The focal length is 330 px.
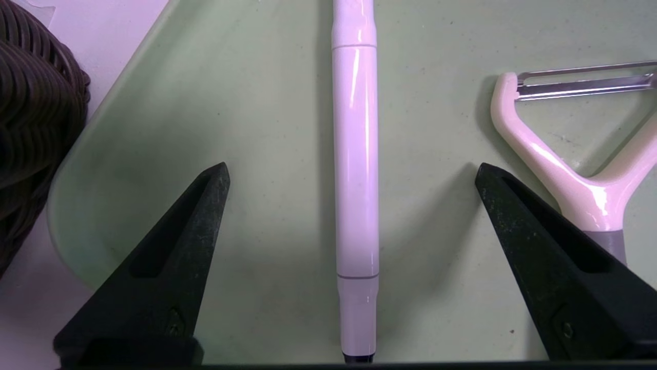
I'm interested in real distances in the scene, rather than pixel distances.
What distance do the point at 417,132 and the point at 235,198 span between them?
7.7cm

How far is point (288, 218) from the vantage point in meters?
0.13

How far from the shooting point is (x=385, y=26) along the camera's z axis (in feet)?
0.40

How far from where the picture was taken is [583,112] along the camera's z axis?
123mm

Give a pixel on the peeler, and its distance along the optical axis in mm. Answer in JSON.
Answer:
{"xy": [565, 170], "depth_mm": 115}

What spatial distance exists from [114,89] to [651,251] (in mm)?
215

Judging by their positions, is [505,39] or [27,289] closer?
[505,39]

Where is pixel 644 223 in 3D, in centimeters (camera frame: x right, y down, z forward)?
(12.3, 1.4, 12.7)

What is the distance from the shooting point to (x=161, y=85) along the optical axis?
0.13 meters

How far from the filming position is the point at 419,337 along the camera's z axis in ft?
0.45

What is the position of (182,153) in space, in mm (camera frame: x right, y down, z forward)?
(-58, -14, 133)

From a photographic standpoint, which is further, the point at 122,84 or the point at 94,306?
the point at 122,84

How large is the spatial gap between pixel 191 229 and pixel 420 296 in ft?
0.31

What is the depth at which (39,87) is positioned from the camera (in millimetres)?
94

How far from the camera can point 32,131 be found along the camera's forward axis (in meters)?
0.10

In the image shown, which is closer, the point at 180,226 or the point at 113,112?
the point at 180,226

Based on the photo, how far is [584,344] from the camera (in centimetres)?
7.1
